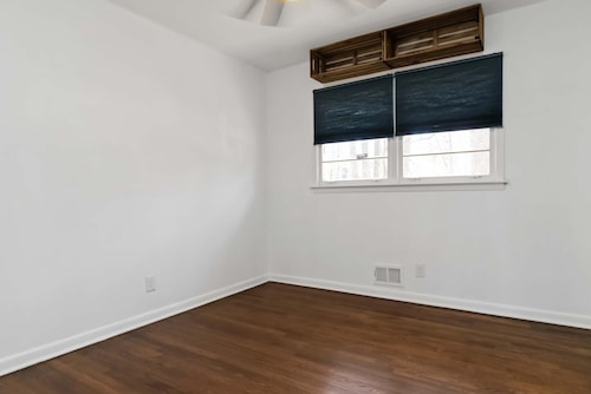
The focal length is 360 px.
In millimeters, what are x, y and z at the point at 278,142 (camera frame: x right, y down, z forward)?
(-208, -659, 4301)

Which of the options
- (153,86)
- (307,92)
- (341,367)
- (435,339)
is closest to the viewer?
(341,367)

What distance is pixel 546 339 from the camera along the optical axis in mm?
2496

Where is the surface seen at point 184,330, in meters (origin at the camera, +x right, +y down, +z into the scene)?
(-0.87, 1.06, 2.78)

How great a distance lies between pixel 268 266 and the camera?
439 centimetres

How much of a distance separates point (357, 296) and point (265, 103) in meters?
2.50

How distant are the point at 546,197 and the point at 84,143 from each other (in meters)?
3.56

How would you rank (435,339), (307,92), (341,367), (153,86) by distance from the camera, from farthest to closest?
(307,92)
(153,86)
(435,339)
(341,367)

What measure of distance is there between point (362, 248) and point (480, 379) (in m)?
1.84

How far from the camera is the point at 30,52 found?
7.62ft

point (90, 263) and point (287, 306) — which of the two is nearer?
point (90, 263)

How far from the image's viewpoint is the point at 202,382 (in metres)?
1.98

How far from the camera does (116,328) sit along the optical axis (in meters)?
2.73

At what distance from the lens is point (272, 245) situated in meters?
4.37

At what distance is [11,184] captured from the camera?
2.21m

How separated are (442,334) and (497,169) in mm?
1457

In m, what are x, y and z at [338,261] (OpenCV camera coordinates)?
(0.47, 0.71, 3.86)

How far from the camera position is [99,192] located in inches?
105

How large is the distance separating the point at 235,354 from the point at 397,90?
2743 mm

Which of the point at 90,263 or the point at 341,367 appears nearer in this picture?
the point at 341,367

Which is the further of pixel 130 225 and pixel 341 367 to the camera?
pixel 130 225

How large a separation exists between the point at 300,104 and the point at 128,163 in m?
2.03

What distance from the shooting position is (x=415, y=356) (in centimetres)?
226
